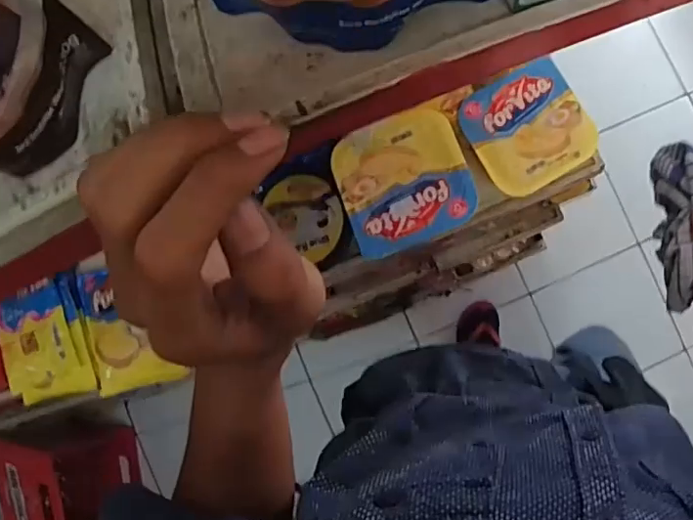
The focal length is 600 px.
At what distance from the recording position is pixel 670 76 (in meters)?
1.294

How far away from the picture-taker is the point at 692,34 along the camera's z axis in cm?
127.8

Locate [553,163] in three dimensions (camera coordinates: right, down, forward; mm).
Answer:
(189, -87, 522)

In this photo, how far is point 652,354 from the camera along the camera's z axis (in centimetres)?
120.8

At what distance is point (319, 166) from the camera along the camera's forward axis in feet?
1.832

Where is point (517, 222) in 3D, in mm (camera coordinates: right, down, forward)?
(278, -58, 949)

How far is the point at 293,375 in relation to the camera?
1552 mm

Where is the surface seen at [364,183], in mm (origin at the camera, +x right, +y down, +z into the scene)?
(15, -65, 514)

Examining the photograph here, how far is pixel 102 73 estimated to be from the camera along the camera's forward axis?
0.223m

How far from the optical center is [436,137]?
0.498 metres

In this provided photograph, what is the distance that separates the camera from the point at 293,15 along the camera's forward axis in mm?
186

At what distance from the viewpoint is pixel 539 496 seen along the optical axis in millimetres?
272

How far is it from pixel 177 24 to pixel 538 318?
1285 millimetres
